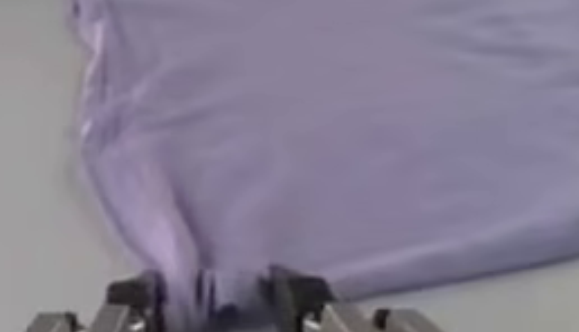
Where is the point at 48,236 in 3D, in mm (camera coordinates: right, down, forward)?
(-89, 26, 265)

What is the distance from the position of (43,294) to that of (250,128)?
0.121 meters

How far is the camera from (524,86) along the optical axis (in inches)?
14.43

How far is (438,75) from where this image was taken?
0.377m

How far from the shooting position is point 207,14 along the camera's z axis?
0.431m

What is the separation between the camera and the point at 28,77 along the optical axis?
0.370m

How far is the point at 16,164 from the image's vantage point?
0.994 ft

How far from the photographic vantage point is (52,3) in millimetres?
453

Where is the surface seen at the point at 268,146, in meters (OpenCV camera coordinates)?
(-0.010, -0.008, 0.312)

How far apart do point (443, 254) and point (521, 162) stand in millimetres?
75

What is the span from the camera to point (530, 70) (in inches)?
15.10

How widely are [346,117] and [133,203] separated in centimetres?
11.0

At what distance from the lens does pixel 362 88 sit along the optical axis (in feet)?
1.182

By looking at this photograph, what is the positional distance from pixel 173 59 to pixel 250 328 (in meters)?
0.171

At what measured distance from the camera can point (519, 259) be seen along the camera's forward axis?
0.851ft

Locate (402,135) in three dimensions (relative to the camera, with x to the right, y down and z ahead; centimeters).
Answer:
(4.6, -1.3, 32.4)

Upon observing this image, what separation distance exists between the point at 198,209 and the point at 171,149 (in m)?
0.043

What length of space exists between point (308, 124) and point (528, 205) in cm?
9.6
